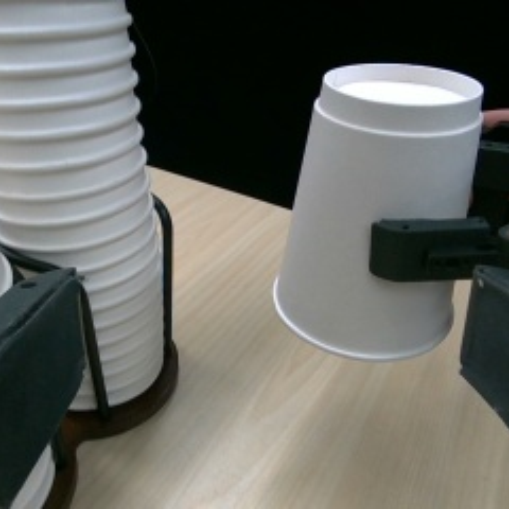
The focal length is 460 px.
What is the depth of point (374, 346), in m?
0.203
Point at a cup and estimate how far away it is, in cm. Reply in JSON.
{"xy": [395, 126], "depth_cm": 16.2}
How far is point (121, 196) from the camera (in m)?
0.227
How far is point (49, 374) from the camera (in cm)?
8.2
